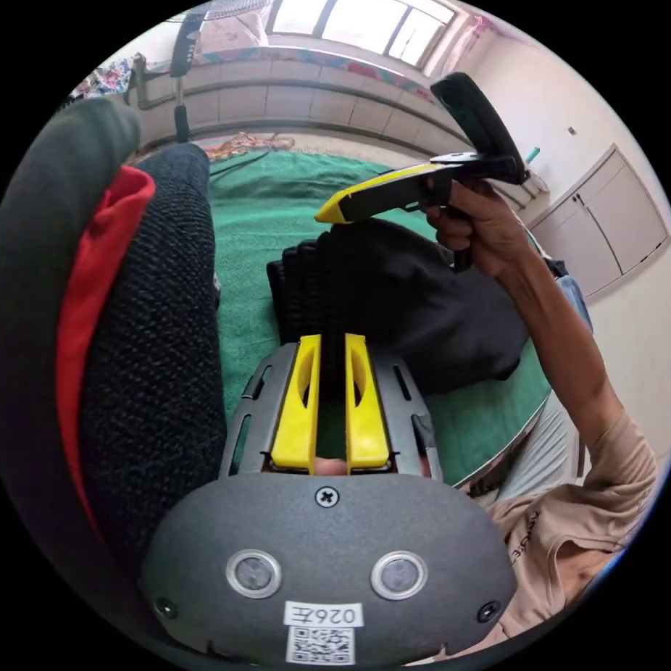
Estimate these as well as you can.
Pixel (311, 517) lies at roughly 0.04 m from the camera.
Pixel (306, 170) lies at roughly 0.49 m from the camera.
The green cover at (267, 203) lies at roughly 0.45 m from the camera.
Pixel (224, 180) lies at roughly 0.42 m from the camera.
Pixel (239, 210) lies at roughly 0.42 m from the camera.
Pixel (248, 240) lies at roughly 0.39 m from the camera.
